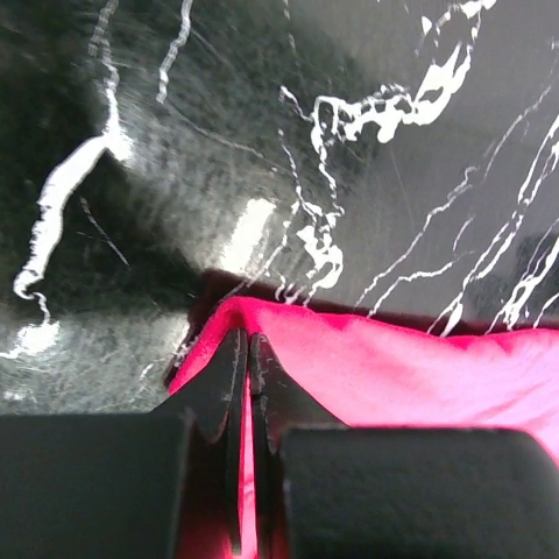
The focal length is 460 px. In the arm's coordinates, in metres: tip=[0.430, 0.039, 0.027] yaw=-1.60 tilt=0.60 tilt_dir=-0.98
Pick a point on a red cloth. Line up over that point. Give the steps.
Red cloth: pixel (545, 383)
Spot straight below the gripper: (232, 322)
Gap right in the image ≈ 0.252 m
Gap up in the image ≈ -0.136 m
Image right, in the arm's axes = (cos(yaw), sin(yaw)) = (cos(-1.60), sin(-1.60)) = (-0.029, -1.000)
Image up, in the arm's axes = (-sin(yaw), cos(yaw)) = (1.000, -0.029)
Move = gap right × image right + gap up × image up = 0.252 × (-0.029, -1.000) + (-0.136) × (1.000, -0.029) = (-0.143, -0.248) m
New position = tip + move = (0.430, 0.039) + (-0.143, -0.248) = (0.287, -0.209) m
Length of the move = √((-0.143)² + (-0.248)²) = 0.286 m
Already lined up (within 0.02 m)? 0.286 ≥ 0.02, so no
